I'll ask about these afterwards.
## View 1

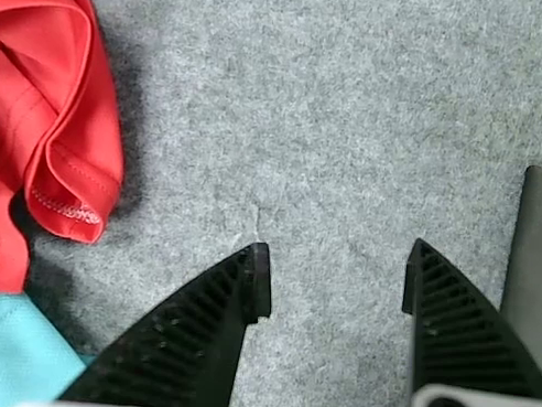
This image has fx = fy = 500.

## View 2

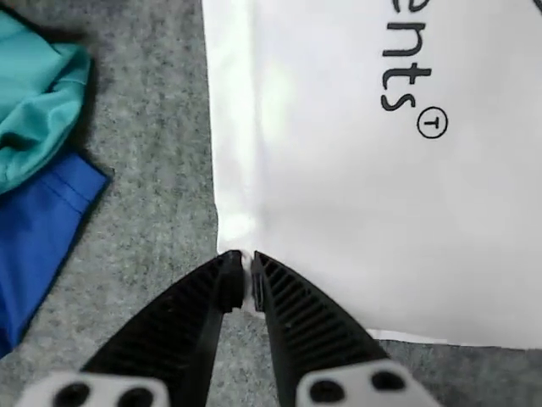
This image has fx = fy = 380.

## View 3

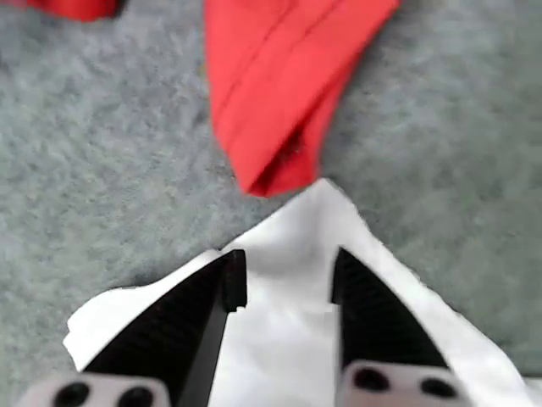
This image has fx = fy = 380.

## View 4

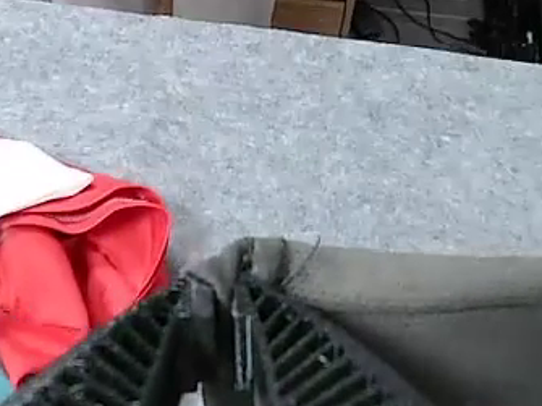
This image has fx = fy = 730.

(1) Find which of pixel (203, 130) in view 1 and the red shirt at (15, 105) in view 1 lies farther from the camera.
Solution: Pixel (203, 130) in view 1 sits farther back.
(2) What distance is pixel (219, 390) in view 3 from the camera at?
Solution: Its depth is about 20.2 centimetres.
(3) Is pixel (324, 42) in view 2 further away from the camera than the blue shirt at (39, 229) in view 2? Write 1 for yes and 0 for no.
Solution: 0
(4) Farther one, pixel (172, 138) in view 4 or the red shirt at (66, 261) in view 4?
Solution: Pixel (172, 138) in view 4 is further away.
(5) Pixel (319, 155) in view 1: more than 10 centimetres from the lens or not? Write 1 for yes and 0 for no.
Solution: 1
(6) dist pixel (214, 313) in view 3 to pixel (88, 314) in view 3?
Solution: Roughly 10.4 centimetres in a straight line.
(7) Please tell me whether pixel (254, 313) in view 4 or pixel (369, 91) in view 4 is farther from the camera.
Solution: It would be pixel (369, 91) in view 4.
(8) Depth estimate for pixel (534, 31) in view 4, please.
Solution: Looks like 142.4 centimetres.
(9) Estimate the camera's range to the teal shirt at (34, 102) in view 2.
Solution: 15.0 centimetres.
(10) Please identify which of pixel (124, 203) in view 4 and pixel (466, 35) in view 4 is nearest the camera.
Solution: That's pixel (124, 203) in view 4.
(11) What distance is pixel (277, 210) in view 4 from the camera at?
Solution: Close to 47.4 centimetres.
